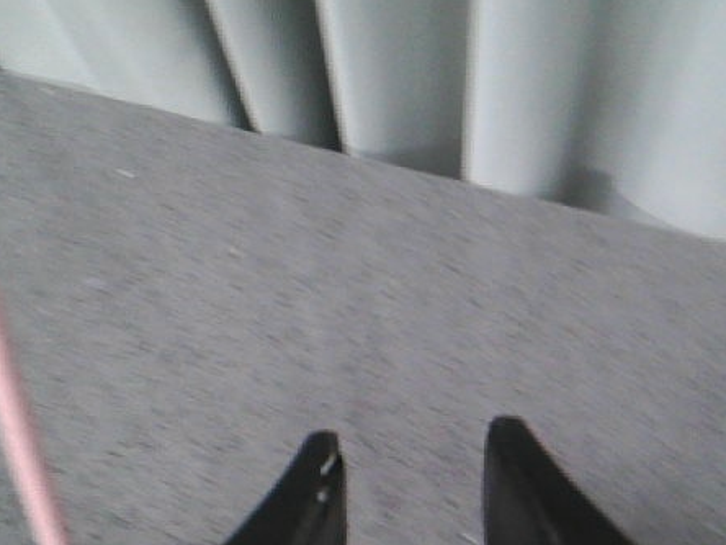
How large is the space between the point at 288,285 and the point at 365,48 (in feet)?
0.451

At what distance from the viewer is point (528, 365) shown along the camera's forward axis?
0.397 meters

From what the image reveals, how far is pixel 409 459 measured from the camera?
377mm

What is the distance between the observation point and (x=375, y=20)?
431 mm

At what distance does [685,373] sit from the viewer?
384mm

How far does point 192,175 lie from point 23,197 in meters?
0.104

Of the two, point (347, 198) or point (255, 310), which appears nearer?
point (255, 310)

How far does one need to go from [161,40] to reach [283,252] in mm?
151

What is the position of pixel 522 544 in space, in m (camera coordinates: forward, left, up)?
(0.085, -0.017, -0.029)

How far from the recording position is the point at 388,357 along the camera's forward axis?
1.345 feet

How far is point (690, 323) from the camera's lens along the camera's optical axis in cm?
39.9

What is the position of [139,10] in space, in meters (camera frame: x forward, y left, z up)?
(0.474, 0.128, 0.151)

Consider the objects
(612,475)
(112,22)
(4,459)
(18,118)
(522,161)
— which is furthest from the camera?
(18,118)

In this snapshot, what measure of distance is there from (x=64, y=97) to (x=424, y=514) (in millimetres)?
380

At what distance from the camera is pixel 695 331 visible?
39.6 cm

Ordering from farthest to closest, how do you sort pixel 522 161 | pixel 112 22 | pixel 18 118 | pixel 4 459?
pixel 18 118 > pixel 112 22 > pixel 522 161 > pixel 4 459

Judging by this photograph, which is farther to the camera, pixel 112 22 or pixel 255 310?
pixel 112 22

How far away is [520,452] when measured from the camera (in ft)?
0.327

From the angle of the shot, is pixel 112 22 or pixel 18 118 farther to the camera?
pixel 18 118

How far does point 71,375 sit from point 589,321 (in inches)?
10.58

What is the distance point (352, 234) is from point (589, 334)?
0.471 feet

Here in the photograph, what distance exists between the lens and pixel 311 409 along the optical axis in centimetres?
39.8

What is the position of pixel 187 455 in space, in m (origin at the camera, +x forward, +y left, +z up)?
(0.393, 0.084, -0.088)
